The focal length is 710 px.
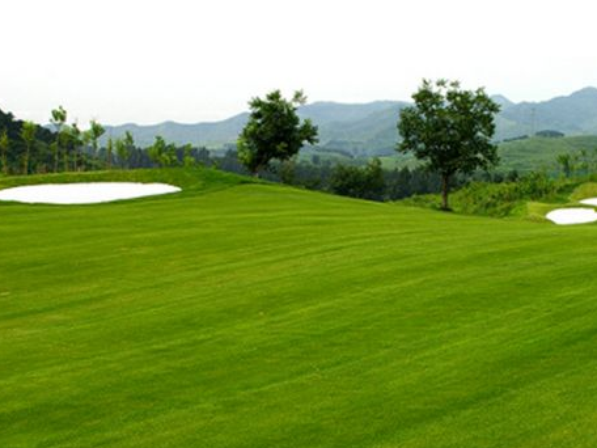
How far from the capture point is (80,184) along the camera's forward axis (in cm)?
6073

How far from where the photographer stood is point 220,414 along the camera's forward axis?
11779 mm

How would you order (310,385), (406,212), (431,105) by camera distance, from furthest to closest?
(431,105) → (406,212) → (310,385)

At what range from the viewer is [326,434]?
10645mm

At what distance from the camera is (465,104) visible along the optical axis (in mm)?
78189

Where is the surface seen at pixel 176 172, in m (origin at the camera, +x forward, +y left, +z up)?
(61.48, 10.36, 4.39)

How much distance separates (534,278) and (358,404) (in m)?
10.3

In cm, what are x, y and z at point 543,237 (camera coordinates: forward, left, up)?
(2805, -984, -55)

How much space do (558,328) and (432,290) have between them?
15.3 ft

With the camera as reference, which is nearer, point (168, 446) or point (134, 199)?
point (168, 446)

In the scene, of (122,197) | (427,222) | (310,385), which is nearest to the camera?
(310,385)

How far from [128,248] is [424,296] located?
15086mm

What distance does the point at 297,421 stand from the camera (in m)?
11.2

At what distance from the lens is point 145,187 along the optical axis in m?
57.0

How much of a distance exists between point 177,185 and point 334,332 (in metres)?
43.5

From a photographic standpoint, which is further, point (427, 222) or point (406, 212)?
point (406, 212)

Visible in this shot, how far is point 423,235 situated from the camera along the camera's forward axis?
3033 centimetres

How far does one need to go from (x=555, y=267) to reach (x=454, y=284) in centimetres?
388

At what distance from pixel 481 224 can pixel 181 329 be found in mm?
22791

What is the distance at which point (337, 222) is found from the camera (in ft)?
119

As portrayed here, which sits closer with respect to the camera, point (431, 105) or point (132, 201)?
point (132, 201)

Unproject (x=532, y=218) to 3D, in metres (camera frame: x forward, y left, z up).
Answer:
(61.59, -20.53, 0.52)

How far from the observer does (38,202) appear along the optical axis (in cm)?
5055
